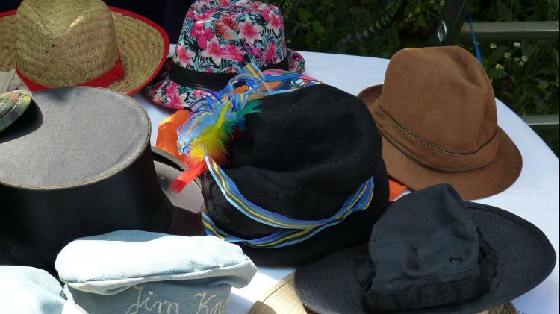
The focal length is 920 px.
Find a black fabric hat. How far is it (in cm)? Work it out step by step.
Position in the image: (302, 172)
Edges: (243, 247), (364, 105)
Size in the image = sqrt((364 - 243)^2 + (247 - 105)^2) = 187 px
Real size ≈ 24.5 cm
Distance = focal length * real size / size in the image = 920 * 24.5 / 187 = 120.5 cm
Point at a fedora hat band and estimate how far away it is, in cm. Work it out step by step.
Position in the image: (433, 151)
Edges: (378, 127), (490, 162)
Size in the image = sqrt((490 - 378)^2 + (162 - 127)^2) = 117 px
Real size ≈ 18.1 cm
Distance = focal length * real size / size in the image = 920 * 18.1 / 117 = 142.3 cm
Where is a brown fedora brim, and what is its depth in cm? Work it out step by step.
Position in the image: (461, 179)
Edges: (383, 145), (513, 182)
Size in the image = sqrt((513 - 383)^2 + (182 - 145)^2) = 135 px
Real size ≈ 20.9 cm
Distance = focal length * real size / size in the image = 920 * 20.9 / 135 = 142.4 cm
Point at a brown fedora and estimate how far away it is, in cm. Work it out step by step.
Position in the image: (442, 124)
Edges: (391, 58), (497, 192)
Size in the image = sqrt((497 - 391)^2 + (192 - 58)^2) = 171 px
Real size ≈ 26.4 cm
Distance = focal length * real size / size in the image = 920 * 26.4 / 171 = 142.0 cm
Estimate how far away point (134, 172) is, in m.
1.144
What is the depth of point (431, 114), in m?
1.401
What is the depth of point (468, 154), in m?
1.400
